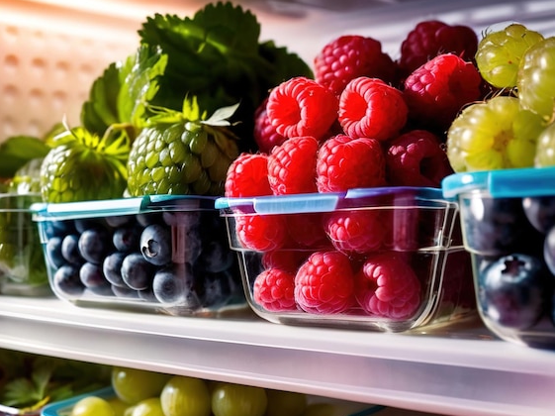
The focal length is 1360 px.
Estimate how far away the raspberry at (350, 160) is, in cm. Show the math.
Edge pixels: (316, 162), (385, 162)
Real size ≈ 2.1 cm
Size in pixels = 385 − 316 = 69 px
Depth = focal length × real size / size in pixels = 1360 × 2.1 / 69 = 41.4 cm
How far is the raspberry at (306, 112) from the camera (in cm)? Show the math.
Edge pixels: (266, 108), (338, 108)
Real size ≈ 2.4 cm
Size in pixels = 338 − 266 = 72 px
Depth = focal length × real size / size in pixels = 1360 × 2.4 / 72 = 45.3 cm
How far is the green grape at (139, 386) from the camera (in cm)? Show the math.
Edge pixels: (111, 372), (168, 380)
Real size ≈ 2.2 cm
Size in pixels = √((168 − 111)² + (380 − 372)²) = 58 px
Depth = focal length × real size / size in pixels = 1360 × 2.2 / 58 = 51.6 cm
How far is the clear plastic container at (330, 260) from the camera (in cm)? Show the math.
Edge pixels: (240, 271), (469, 255)
Real size ≈ 7.2 cm
Size in pixels = √((469 − 240)² + (271 − 255)²) = 230 px
Depth = focal length × real size / size in pixels = 1360 × 7.2 / 230 = 42.6 cm
